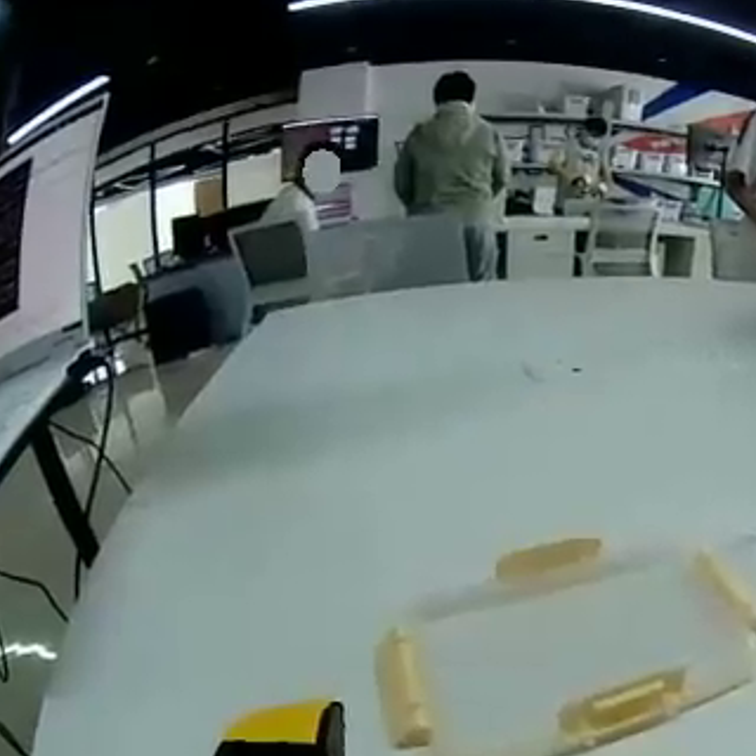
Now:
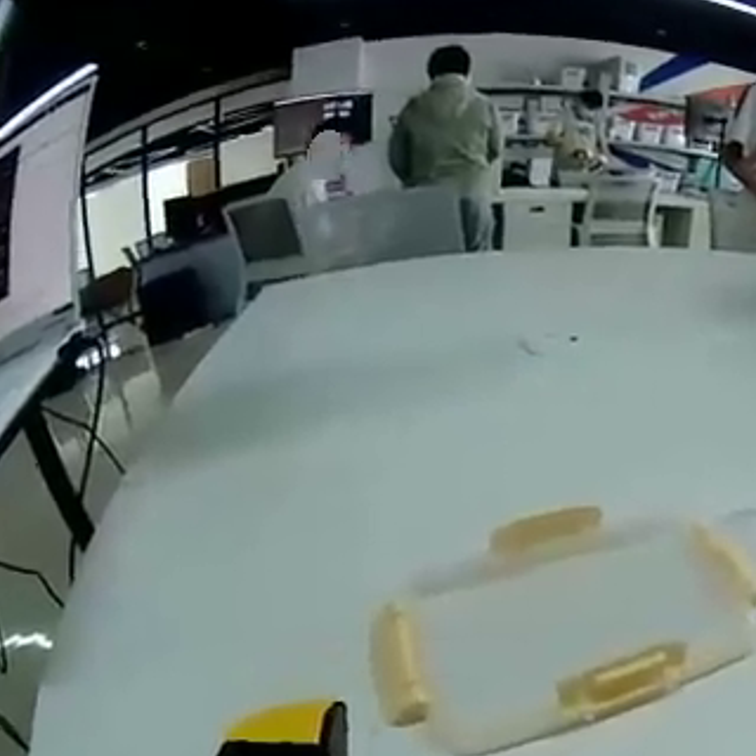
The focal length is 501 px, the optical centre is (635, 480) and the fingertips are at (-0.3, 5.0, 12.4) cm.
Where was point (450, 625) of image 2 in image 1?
[454, 650]
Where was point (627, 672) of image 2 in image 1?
[625, 699]
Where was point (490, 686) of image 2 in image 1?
[492, 711]
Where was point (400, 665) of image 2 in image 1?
[404, 689]
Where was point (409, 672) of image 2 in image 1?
[413, 695]
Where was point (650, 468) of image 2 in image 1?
[651, 498]
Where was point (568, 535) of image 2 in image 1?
[569, 563]
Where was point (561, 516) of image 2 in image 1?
[562, 546]
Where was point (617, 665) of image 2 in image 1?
[616, 692]
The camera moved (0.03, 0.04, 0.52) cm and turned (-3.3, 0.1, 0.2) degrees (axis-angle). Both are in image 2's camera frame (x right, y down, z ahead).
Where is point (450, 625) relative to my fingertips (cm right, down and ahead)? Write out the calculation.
Same point in image 1: (454, 650)
Lens distortion: too large to triangulate
Depth ≈ 24.1 cm
Right of the camera ≈ -9.6 cm
Down from the camera ≈ 7.6 cm
From the fingertips = (right, down, depth) - fingertips = (-9.6, 7.6, 24.1) - (-0.3, 5.0, 12.4) = (-9.3, 2.6, 11.7) cm
Would the fingertips close on that exact spot? no
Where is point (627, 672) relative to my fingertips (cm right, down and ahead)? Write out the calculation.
Same point in image 1: (625, 699)
Lens distortion: too large to triangulate
Depth ≈ 20.1 cm
Right of the camera ≈ -0.3 cm
Down from the camera ≈ 8.1 cm
From the fingertips = (right, down, depth) - fingertips = (-0.3, 8.1, 20.1) - (-0.3, 5.0, 12.4) = (0.0, 3.1, 7.7) cm
Would the fingertips close on that exact spot? no
